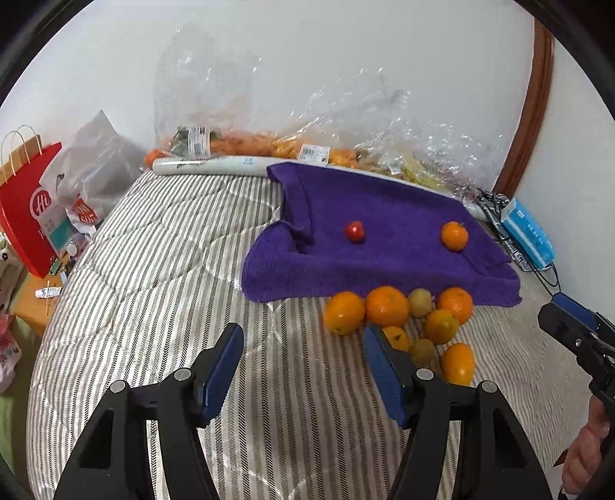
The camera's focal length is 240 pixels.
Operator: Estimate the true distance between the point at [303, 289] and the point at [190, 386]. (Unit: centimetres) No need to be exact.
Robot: Estimated: 14 cm.
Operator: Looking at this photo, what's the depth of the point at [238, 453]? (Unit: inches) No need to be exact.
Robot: Somewhere near 4 in.
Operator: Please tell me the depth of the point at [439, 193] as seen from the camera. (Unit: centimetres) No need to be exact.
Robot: That's 38 cm.
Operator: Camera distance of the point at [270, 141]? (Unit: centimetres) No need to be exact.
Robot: About 41 cm from the camera.
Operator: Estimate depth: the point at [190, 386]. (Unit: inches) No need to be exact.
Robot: Somewhere near 3 in.
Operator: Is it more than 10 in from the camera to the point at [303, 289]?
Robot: No.
